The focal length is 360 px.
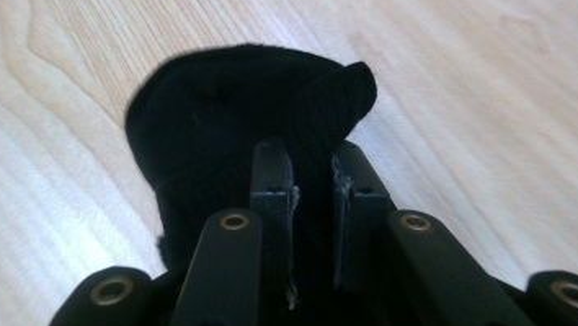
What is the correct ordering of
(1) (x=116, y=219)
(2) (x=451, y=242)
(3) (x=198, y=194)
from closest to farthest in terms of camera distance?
(2) (x=451, y=242)
(3) (x=198, y=194)
(1) (x=116, y=219)

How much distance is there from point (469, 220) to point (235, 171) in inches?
3.29

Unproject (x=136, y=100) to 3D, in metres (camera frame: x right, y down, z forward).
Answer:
(-0.056, -0.023, 0.126)

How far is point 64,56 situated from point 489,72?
0.544ft

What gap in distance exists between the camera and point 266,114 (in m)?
0.095

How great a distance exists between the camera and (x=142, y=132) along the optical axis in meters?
0.102

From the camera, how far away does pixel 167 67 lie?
0.129 meters

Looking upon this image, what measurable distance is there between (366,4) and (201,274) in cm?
13.1

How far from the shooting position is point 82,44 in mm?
135

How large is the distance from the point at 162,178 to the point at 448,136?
3.95 inches

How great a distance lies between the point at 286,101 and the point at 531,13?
12.2 cm

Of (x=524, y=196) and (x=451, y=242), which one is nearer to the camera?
(x=451, y=242)

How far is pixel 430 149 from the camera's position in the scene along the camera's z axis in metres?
0.130

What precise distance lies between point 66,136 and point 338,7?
0.385ft

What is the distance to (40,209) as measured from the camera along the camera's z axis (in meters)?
0.117

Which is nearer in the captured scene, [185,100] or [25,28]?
[185,100]

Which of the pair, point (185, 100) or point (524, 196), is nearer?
point (185, 100)

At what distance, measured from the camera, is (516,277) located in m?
0.119

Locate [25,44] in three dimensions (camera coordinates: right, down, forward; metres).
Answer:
(-0.105, -0.047, 0.133)

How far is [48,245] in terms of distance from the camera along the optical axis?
0.114m

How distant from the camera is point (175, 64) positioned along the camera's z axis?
0.422 feet

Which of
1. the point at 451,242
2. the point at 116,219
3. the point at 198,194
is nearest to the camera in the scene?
the point at 451,242

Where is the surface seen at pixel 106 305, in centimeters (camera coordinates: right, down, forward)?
(-2.8, 2.2, 5.4)
